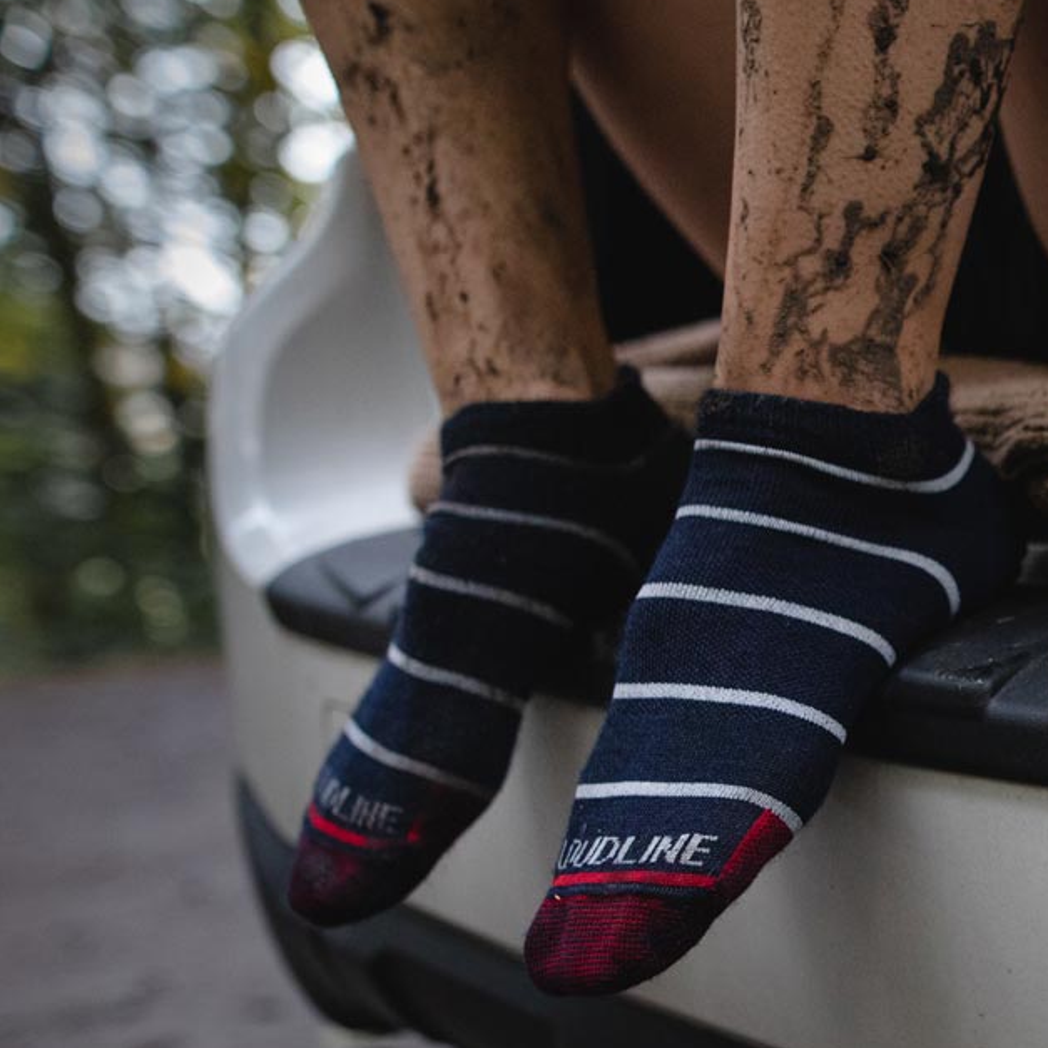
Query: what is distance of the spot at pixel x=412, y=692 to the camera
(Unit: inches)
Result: 30 in.
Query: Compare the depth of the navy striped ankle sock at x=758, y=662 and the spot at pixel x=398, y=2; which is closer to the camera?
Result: The navy striped ankle sock at x=758, y=662.
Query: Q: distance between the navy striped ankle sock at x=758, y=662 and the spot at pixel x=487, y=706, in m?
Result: 0.12 m.
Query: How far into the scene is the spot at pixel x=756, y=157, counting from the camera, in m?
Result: 0.68 m.
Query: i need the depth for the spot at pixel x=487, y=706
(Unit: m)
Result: 0.75 m.
